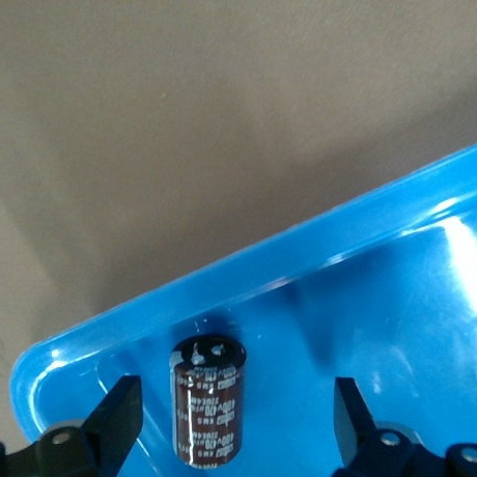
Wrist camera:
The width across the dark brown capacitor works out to 27 mm.
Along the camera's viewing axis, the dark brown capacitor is 151 mm out.
